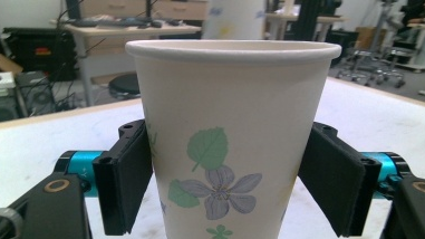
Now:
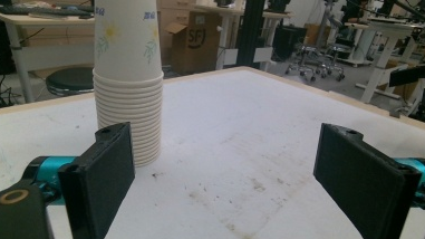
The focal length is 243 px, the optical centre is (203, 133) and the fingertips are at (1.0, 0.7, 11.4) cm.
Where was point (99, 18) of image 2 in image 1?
[216, 18]
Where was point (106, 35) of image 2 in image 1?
[220, 34]
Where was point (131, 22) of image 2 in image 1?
[244, 21]
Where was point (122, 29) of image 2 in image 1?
[235, 28]
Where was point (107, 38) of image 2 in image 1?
[221, 36]
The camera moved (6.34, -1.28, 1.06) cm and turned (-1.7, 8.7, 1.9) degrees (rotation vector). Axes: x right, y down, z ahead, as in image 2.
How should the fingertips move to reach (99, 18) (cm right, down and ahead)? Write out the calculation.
Same point in image 1: (216, 18)
Lens distortion: small
Corrected for the turn = (216, 18) rotated by (1.7, -8.7, -1.9) degrees = (175, 9)
Disparity in x = 175 - 99 = 76 px
Pixels from centre = 175 - 203 = -28 px
Depth = (focal length · move right - pixels from centre · move ahead) / disparity = (243 · 6.34 - (-28) · 1.06) / 76 = (1540.62 - (-29.68)) / 76 = 1570.3 / 76 = 20.7 cm
Right of the camera = (x - centre x) · depth / focal length = (99 - 203) · 20.7 / 243 = -8.9 cm
Down from the camera = (y - centre y) · depth / focal length = (18 - 133) · 20.7 / 243 = -9.8 cm
From the fingertips = (right, down, depth) - fingertips = (-8.9, -9.8, 20.7) - (1.0, 0.7, 11.4) = (-9.9, -10.5, 9.3) cm
Would closing now pinch that exact spot? no
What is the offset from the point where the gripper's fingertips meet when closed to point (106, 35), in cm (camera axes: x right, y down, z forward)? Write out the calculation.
Same point in image 1: (220, 34)
Lens distortion: small
Corrected for the turn = (220, 34) rotated by (1.7, -8.7, -1.9) degrees = (180, 25)
Disparity in x = 180 - 106 = 74 px
Pixels from centre = 180 - 203 = -23 px
Depth = (focal length · move right - pixels from centre · move ahead) / disparity = (243 · 6.34 - (-23) · 1.06) / 74 = (1540.62 - (-24.38)) / 74 = 1565 / 74 = 21.1 cm
Right of the camera = (x - centre x) · depth / focal length = (106 - 203) · 21.1 / 243 = -8.4 cm
Down from the camera = (y - centre y) · depth / focal length = (35 - 133) · 21.1 / 243 = -8.5 cm
From the fingertips = (right, down, depth) - fingertips = (-8.4, -8.5, 21.1) - (1.0, 0.7, 11.4) = (-9.4, -9.2, 9.7) cm
Would closing now pinch that exact spot? no
